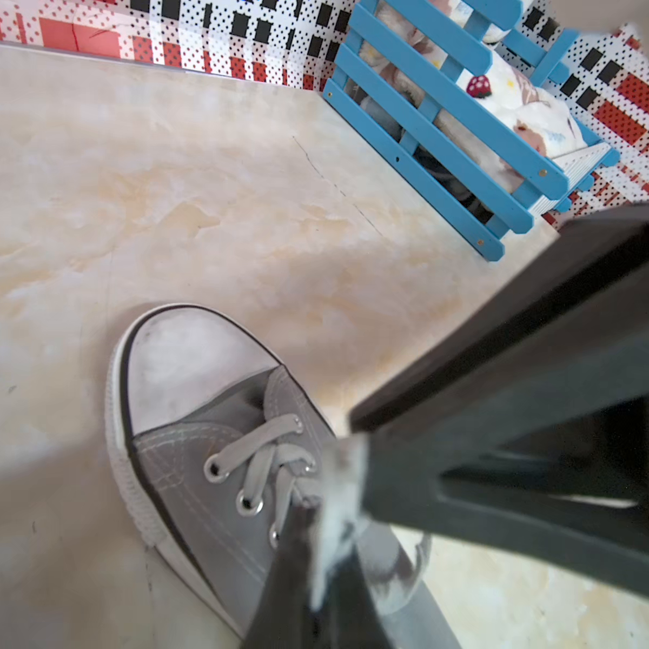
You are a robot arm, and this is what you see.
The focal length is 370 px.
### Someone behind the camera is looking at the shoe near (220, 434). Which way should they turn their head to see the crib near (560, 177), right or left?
right

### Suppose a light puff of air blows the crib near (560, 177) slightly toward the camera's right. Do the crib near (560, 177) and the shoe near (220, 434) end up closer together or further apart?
further apart

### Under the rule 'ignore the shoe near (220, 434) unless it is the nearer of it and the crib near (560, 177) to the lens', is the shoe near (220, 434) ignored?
no

